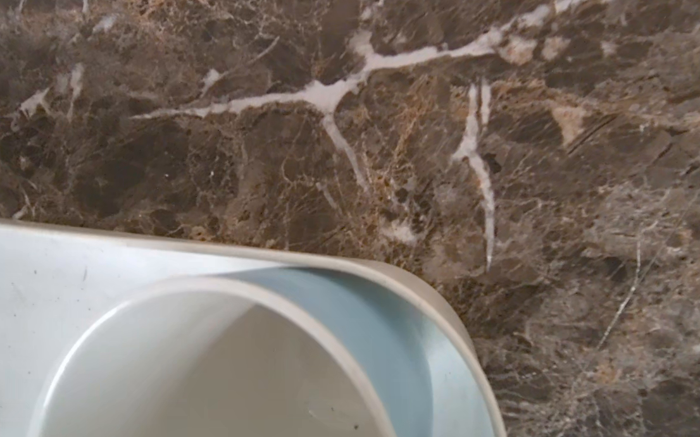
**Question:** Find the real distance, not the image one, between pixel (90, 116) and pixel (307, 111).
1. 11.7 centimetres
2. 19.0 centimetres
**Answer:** 1. 11.7 centimetres

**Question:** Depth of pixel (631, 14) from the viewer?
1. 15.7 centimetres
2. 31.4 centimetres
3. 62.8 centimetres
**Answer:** 1. 15.7 centimetres

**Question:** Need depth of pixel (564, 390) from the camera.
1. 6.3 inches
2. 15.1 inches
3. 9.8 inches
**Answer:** 1. 6.3 inches

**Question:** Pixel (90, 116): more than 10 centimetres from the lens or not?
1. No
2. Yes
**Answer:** 2. Yes

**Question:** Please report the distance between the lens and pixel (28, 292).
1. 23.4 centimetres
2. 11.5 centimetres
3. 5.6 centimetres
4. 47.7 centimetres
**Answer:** 1. 23.4 centimetres

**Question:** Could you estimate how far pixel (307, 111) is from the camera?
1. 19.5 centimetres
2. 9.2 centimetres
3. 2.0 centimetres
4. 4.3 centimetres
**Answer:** 1. 19.5 centimetres

